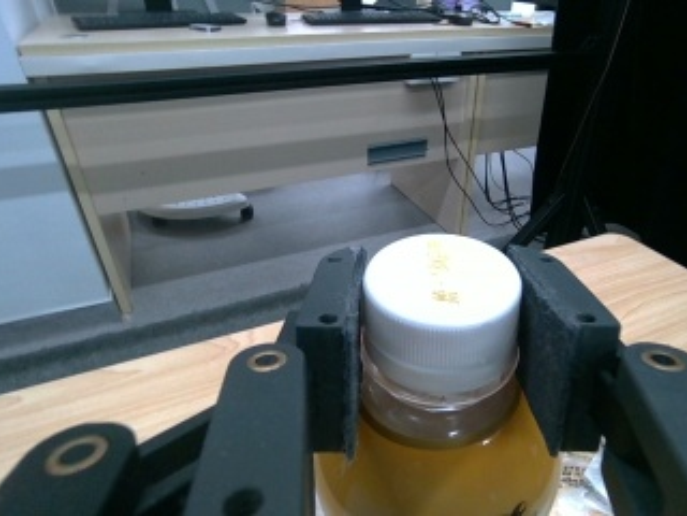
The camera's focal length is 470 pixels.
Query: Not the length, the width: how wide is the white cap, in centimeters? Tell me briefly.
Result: Maybe 2.6 cm.
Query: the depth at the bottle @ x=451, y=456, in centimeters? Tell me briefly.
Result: 7.8 cm or so.
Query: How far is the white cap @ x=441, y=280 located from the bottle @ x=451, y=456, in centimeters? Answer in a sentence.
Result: They're about 3.0 cm apart.
